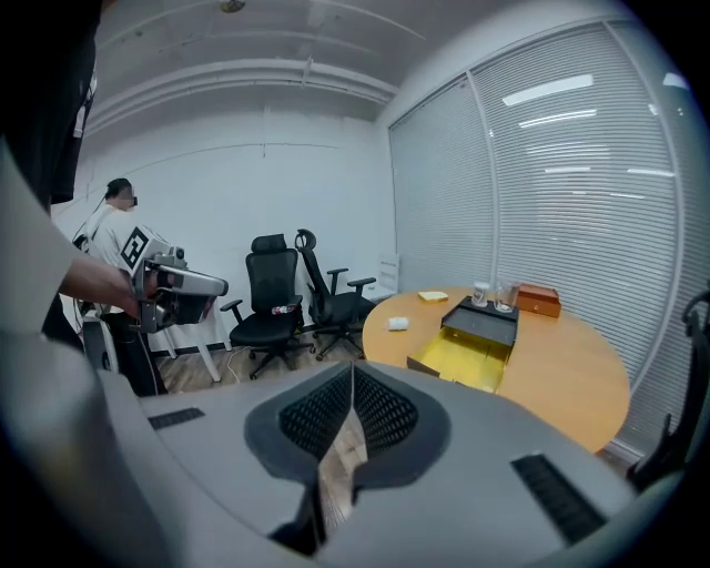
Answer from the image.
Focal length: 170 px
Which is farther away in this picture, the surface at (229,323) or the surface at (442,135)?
The surface at (229,323)
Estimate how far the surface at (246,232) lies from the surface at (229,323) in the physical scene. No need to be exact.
About 99 cm
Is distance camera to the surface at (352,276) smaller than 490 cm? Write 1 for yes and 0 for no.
1
